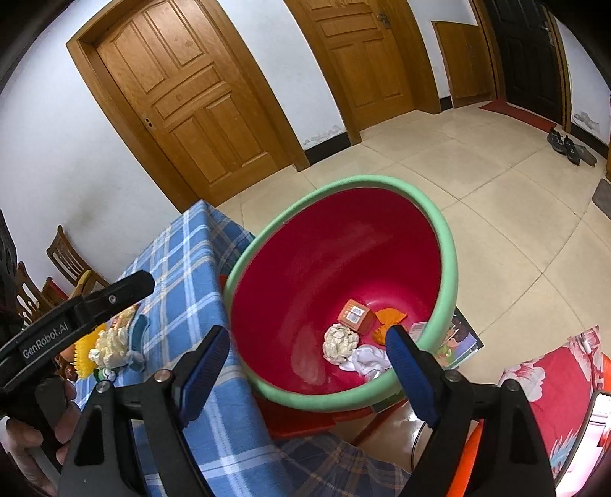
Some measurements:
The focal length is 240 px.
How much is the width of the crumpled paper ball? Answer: Roughly 60 millimetres.
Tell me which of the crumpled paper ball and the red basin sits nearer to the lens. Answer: The red basin is nearer the lens.
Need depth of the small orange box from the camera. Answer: Close to 389 millimetres.
